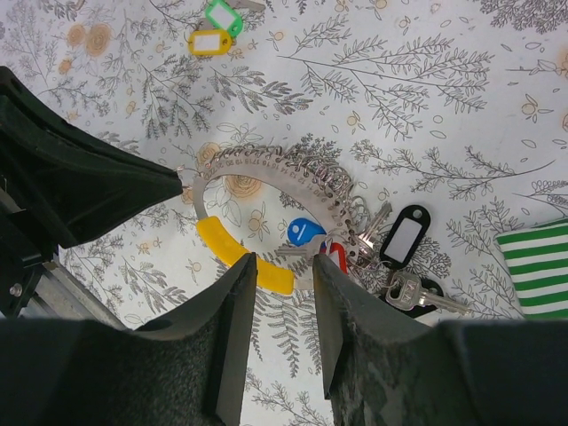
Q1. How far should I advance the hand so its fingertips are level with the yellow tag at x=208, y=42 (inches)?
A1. 10.0 inches

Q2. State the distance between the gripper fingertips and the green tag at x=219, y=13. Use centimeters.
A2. 28.2 centimeters

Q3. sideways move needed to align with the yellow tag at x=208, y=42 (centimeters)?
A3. left 7.5 centimeters

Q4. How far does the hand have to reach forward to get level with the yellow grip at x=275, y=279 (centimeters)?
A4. 3.8 centimeters

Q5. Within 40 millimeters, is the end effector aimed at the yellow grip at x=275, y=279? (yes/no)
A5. no

